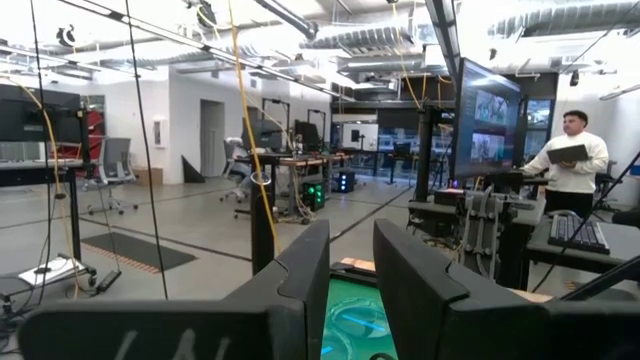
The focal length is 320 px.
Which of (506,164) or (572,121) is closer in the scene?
(506,164)

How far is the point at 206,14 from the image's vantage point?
173.00 inches

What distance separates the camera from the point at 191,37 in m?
4.84

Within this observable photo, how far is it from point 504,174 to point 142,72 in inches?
278.75

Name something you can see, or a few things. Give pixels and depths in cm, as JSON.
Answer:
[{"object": "person", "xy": [571, 178], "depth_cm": 328.6}]

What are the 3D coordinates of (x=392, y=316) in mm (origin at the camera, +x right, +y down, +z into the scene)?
(19, 36, 88)

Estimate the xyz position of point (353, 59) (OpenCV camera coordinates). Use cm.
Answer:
(54.7, -217.8, 568.4)

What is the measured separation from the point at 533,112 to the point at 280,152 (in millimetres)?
4350

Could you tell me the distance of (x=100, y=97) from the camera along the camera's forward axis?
238.83 inches

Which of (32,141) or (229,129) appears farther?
(229,129)

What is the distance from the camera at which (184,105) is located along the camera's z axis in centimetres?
671.3

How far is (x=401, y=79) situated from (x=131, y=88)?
5152 millimetres

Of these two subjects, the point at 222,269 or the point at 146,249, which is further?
the point at 146,249

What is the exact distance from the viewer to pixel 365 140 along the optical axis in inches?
250.79

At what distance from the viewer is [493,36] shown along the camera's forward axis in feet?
12.98

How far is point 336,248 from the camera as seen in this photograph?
3.91 m

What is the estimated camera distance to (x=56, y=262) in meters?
2.65

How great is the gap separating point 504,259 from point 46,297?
3010 mm
